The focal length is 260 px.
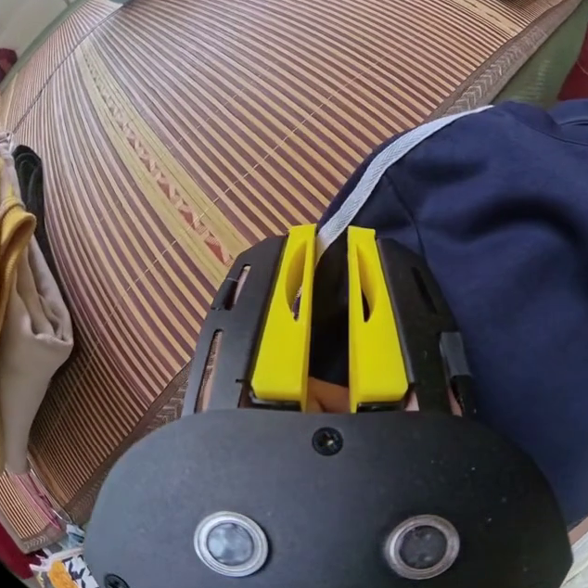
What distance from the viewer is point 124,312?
17.9cm

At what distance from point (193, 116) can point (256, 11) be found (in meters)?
0.164

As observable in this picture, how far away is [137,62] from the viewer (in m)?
0.197

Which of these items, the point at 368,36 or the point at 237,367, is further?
the point at 368,36

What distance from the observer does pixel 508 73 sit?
0.128 m

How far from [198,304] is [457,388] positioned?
15.4 cm

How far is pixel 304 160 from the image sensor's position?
16.2 centimetres

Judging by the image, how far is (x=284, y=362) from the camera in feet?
0.244

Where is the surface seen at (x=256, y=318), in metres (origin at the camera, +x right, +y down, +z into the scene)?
(-0.012, 0.008, 0.084)

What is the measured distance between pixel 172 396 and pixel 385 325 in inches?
6.35

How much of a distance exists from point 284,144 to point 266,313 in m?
0.137

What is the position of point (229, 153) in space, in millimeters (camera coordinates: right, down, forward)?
(-50, -100, 171)

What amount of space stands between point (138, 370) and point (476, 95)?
351 millimetres

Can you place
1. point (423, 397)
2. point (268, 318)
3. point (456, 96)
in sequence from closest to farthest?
1. point (423, 397)
2. point (268, 318)
3. point (456, 96)

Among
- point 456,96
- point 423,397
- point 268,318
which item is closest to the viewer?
point 423,397

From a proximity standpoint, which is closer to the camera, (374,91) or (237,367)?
(237,367)

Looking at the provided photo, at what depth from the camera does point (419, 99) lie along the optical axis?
0.147 metres

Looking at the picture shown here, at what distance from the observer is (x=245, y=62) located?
17.2cm

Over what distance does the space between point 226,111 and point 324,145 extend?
0.088 meters

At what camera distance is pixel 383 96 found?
15.2 centimetres

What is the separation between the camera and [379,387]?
67 millimetres

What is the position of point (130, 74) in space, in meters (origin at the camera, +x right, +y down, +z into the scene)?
(-0.202, -0.232, 0.196)

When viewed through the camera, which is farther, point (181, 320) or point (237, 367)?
point (181, 320)
